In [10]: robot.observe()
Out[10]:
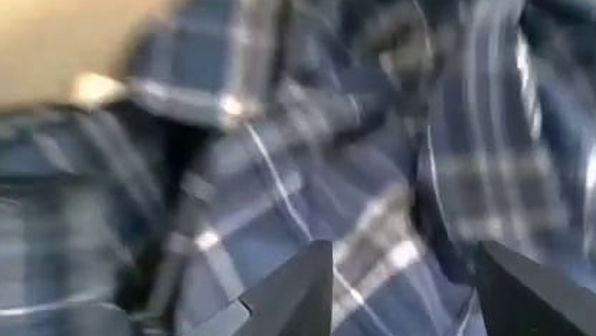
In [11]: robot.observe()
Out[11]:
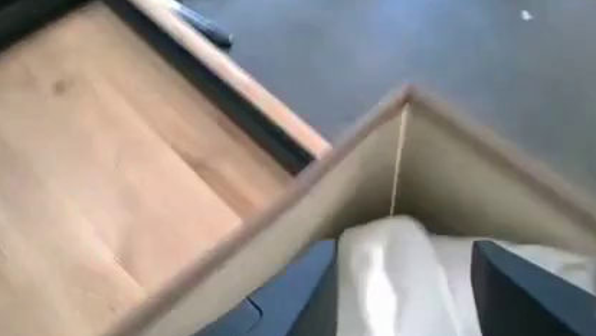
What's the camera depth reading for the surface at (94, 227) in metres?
0.391 meters
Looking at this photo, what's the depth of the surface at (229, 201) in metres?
0.389 meters
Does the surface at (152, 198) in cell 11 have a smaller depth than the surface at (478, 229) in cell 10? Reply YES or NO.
NO
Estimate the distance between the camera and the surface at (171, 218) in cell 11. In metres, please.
0.387 meters
